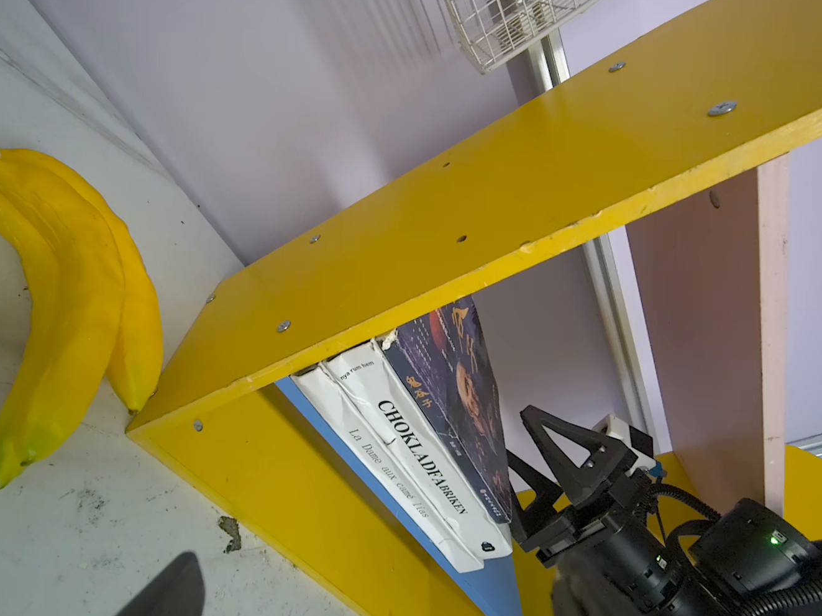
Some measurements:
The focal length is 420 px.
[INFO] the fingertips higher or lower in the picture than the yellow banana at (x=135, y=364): lower
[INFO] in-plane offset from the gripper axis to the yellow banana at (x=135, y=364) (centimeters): left by 16 and down by 5
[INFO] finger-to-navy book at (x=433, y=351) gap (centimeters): 20
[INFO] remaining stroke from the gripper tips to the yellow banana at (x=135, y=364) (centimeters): 18
